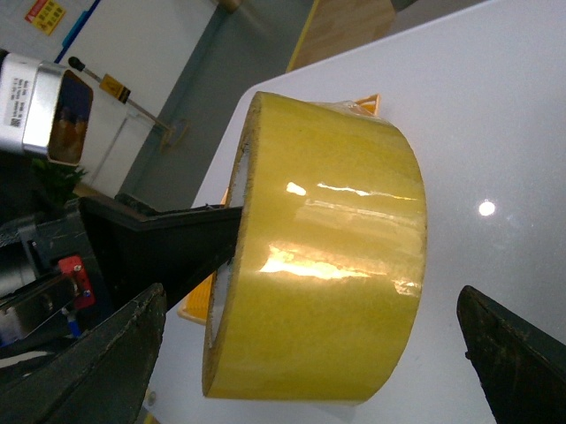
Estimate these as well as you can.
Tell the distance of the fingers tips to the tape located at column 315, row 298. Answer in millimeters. 17mm
